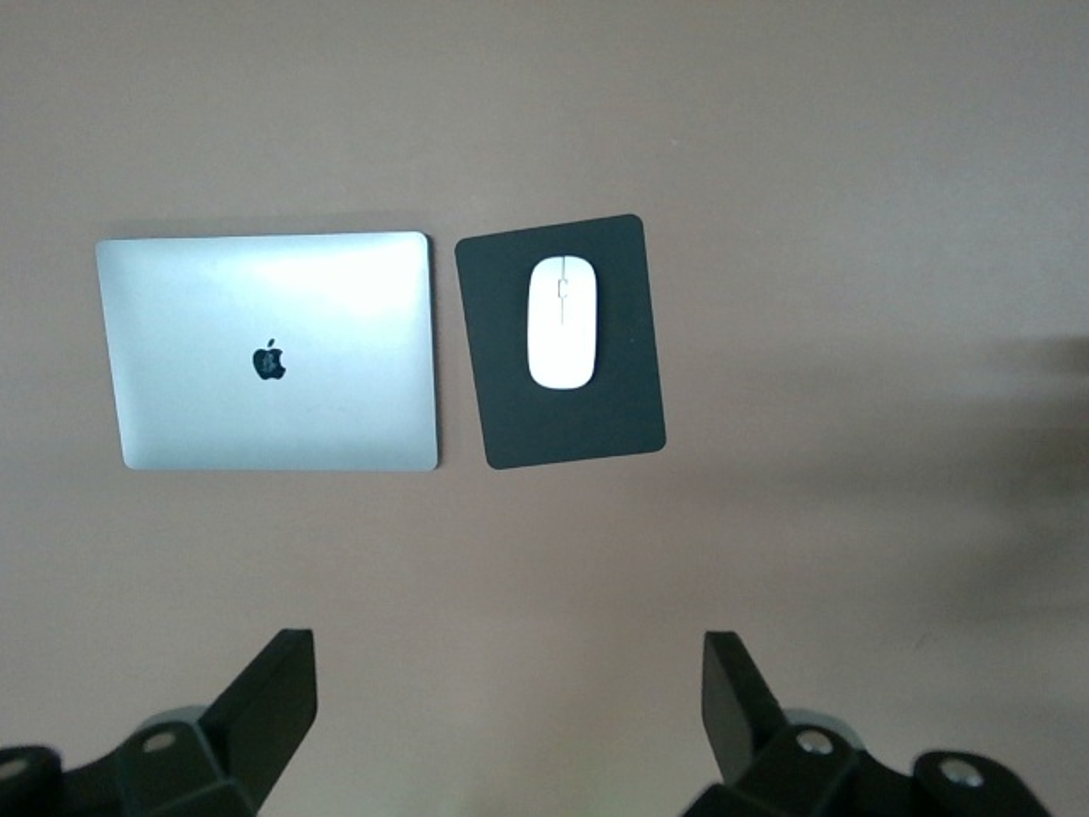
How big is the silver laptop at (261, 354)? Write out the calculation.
Actual span ≈ 30.2 cm
Opposite edges: (110, 359), (432, 350)
Span in pixels = √((432 - 110)² + (359 - 350)²) = 322 px
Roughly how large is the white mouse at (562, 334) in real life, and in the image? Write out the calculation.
Actual span ≈ 11.2 cm
Opposite edges: (562, 257), (562, 388)
Span in pixels = 388 - 257 = 131 px
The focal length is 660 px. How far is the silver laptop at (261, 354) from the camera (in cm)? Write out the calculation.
Depth = focal length · actual span / span in pixels = 660 · 30.2 / 322 = 61.9 cm
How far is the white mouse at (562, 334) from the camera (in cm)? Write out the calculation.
Depth = focal length · actual span / span in pixels = 660 · 11.2 / 131 = 56.4 cm
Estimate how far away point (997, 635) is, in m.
0.609
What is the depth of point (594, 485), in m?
0.605
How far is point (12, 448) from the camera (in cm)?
63.0
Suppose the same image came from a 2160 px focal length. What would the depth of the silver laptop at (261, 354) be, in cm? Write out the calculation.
Depth = focal length · actual span / span in pixels = 2160 · 30.2 / 322 = 202.6 cm
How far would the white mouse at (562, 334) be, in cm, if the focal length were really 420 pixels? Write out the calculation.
Depth = focal length · actual span / span in pixels = 420 · 11.2 / 131 = 35.9 cm
